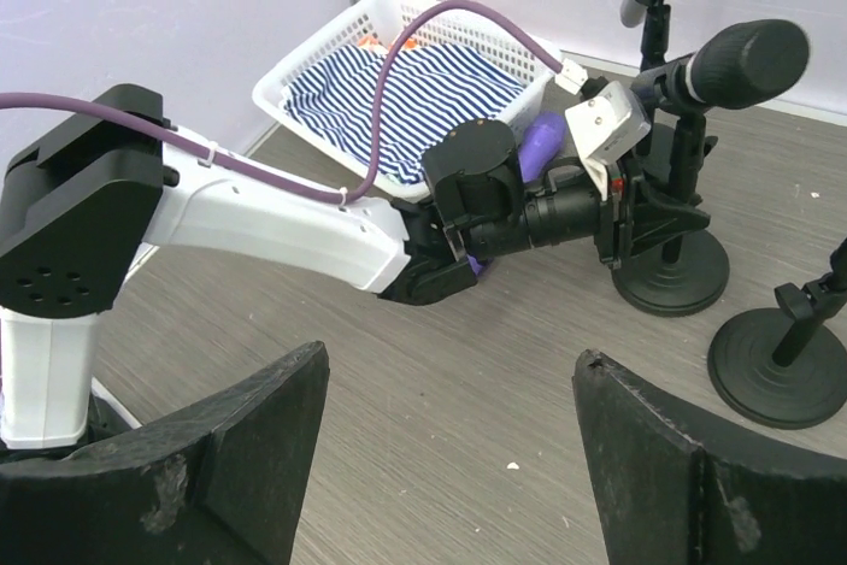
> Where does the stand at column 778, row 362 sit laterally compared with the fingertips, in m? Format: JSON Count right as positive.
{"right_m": 0.277}
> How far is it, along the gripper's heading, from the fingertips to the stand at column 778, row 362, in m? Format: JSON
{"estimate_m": 0.157}
